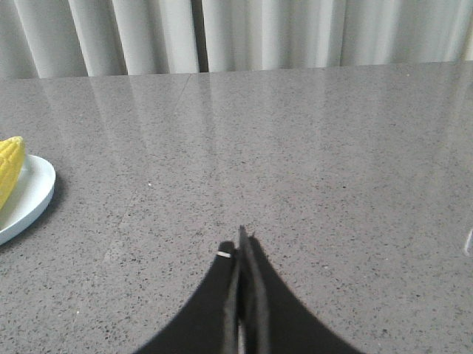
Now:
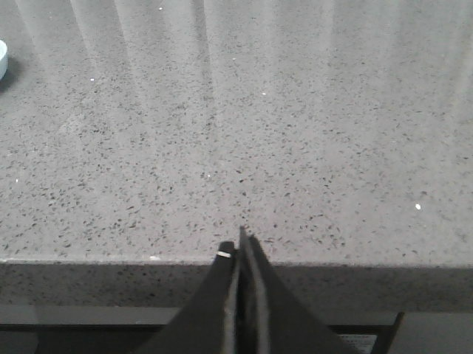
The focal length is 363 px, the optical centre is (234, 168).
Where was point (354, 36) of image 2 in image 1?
[338, 154]
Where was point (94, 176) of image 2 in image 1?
[137, 309]
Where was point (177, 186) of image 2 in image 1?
hidden
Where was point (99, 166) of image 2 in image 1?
[139, 298]
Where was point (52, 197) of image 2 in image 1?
[107, 330]
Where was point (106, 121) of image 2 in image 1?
[141, 248]
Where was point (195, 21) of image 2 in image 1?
[206, 129]
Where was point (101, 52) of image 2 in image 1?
[130, 167]
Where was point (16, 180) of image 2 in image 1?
[77, 312]
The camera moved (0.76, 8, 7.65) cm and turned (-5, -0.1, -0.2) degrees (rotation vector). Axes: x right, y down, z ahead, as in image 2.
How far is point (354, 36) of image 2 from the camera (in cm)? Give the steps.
In image 1: (338, 154)
Lens distortion: small
Corrected for the turn = (338, 154) rotated by (5, 0.1, 0.2) degrees = (340, 122)
Disparity in y = 122 - 36 = 86 px
Pixels from centre = 122 - 168 = -46 px
Depth = (focal length * move down - pixels from centre * move ahead) / disparity = (363 * 8 - (-46) * 7.65) / 86 = (2904 - (-351.9)) / 86 = 3255.9 / 86 = 37.9 cm
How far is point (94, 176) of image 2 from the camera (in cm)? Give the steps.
In image 1: (137, 309)
Lens distortion: small
Corrected for the turn = (137, 309) rotated by (5, 0.1, 0.2) degrees = (140, 273)
Disparity in y = 273 - 176 = 97 px
Pixels from centre = 273 - 168 = 105 px
Depth = (focal length * move down - pixels from centre * move ahead) / disparity = (363 * 8 - 105 * 7.65) / 97 = (2904 - 803.25) / 97 = 2100.75 / 97 = 21.7 cm
